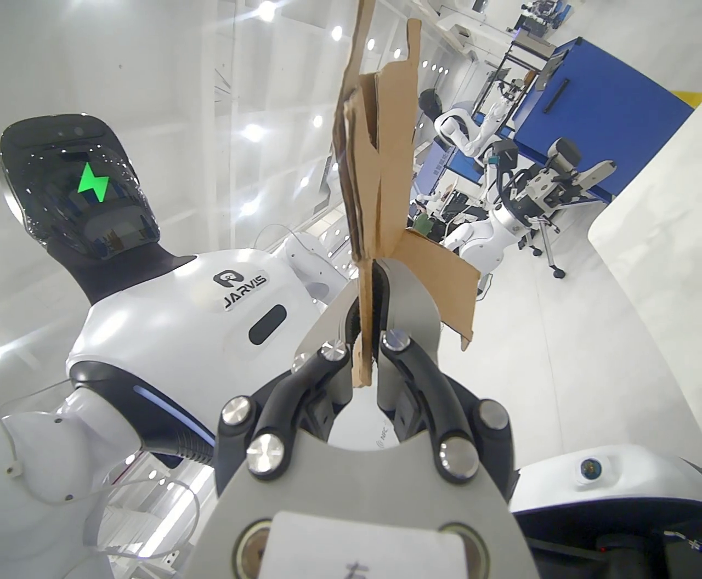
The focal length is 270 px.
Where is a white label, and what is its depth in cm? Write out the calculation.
Location: (303, 548)
Edges: (266, 545), (463, 545)
Size in the image = 463 - 266 = 197 px
Actual size ≈ 3.6 cm
Depth = focal length * actual size / size in the image = 270 * 3.6 / 197 = 4.9 cm
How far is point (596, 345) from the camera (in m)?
1.18
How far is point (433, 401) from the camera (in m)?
0.07
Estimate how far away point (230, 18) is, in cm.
343.4
